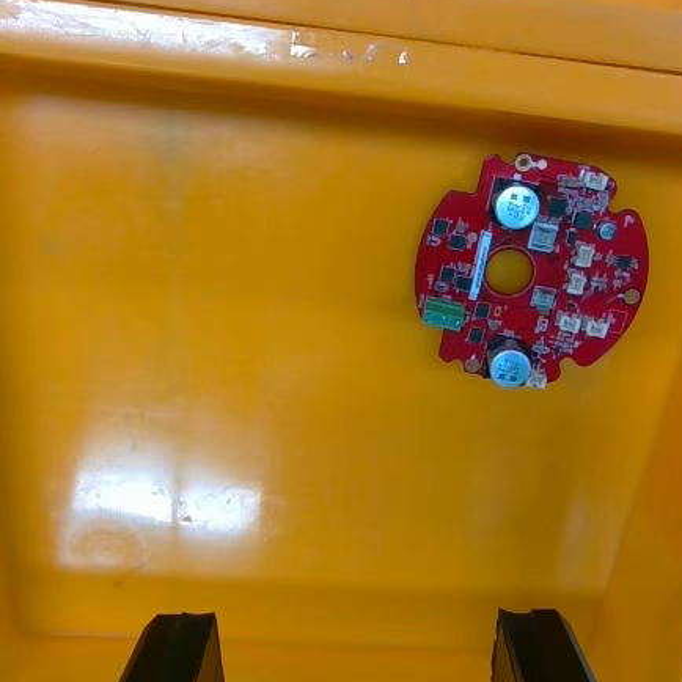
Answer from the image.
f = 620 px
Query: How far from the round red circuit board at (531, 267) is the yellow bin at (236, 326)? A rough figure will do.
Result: 5 inches
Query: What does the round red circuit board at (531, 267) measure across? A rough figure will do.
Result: 4 inches
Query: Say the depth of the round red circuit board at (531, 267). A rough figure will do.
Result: 10 inches
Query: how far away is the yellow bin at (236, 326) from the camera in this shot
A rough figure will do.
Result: 10 inches
